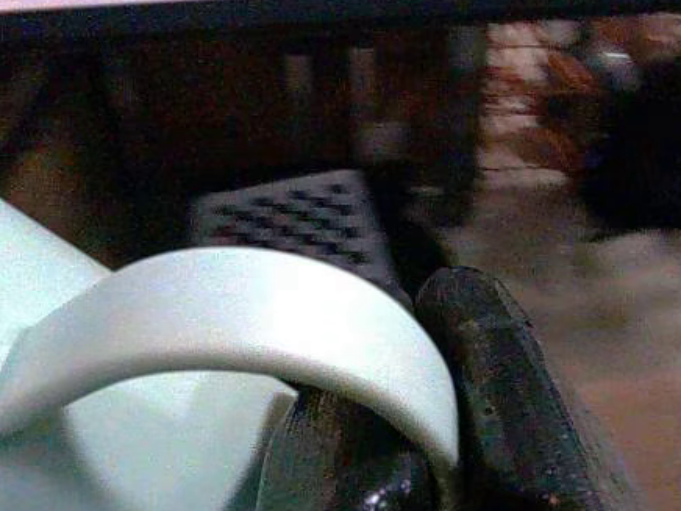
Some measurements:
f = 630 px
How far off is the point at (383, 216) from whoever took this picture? Approximately 97.8cm.
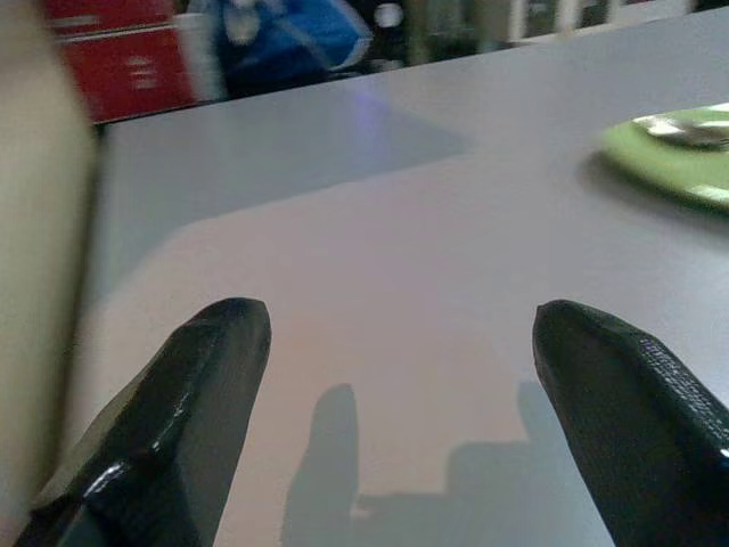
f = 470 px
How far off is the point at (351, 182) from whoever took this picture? Approximately 36.0cm.
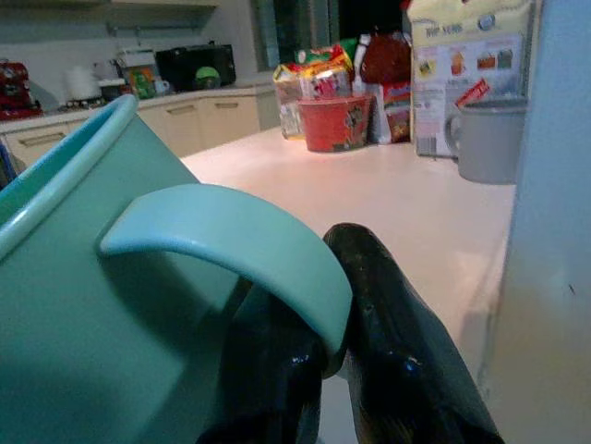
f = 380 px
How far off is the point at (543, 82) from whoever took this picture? Approximately 12.6cm.
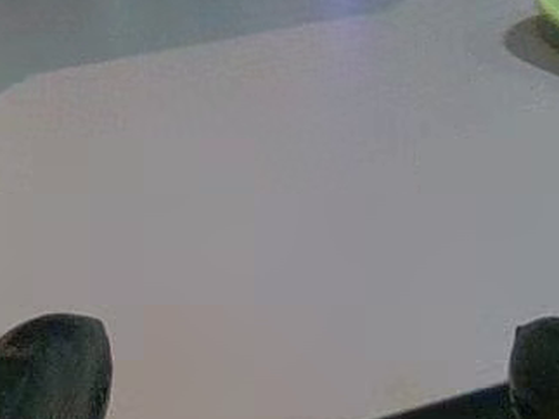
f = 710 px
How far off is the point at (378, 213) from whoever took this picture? Approximately 24.8cm.
